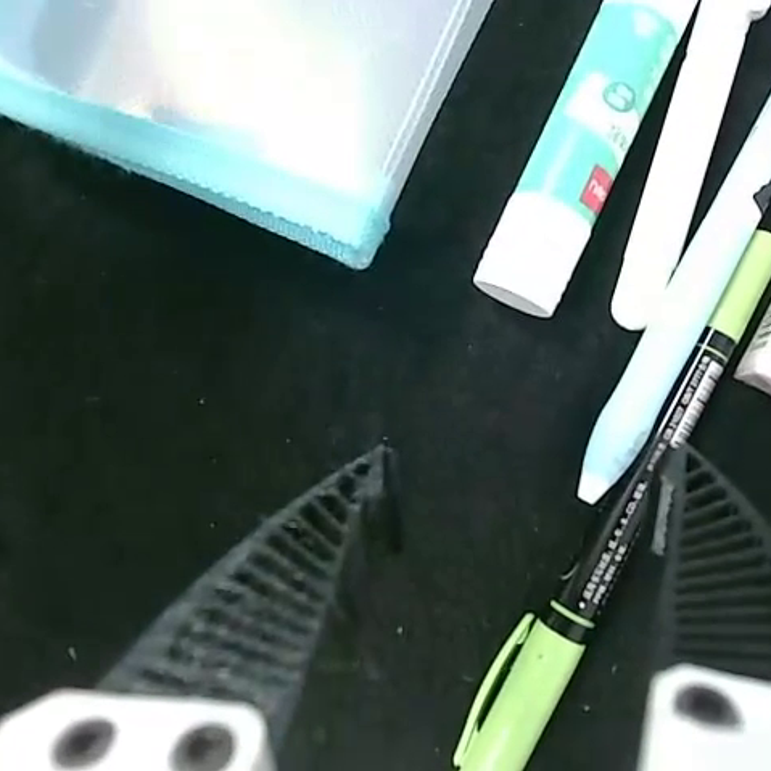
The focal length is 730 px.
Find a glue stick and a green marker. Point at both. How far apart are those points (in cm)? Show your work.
Glue stick: pixel (589, 140), depth ≈ 16.0 cm
Green marker: pixel (686, 388), depth ≈ 16.2 cm
Gap in the image plane ≈ 5.9 cm
Depth gap = 16.2 - 16.0 = 0.2 cm
Distance = √(gap in the image plane² + depth gap²) = √(5.9² + 0.2²) = 5.9 cm
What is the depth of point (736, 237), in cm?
16.0
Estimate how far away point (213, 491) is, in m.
0.183
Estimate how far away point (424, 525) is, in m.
0.177
